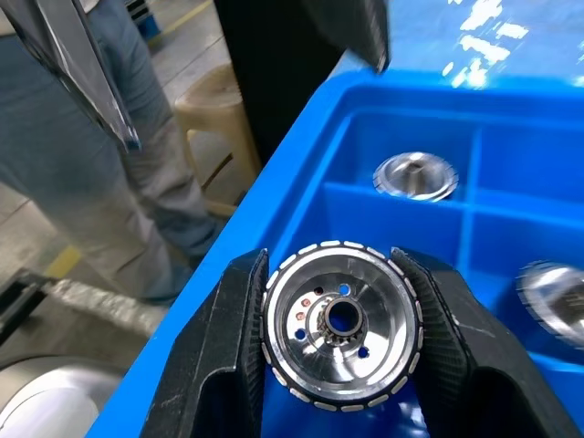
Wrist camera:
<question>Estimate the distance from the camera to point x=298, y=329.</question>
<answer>8.1 centimeters</answer>
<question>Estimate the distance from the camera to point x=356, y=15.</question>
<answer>9.3 centimeters</answer>
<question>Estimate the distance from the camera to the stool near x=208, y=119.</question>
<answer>85.7 centimeters</answer>
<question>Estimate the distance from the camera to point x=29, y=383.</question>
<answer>24.1 centimeters</answer>
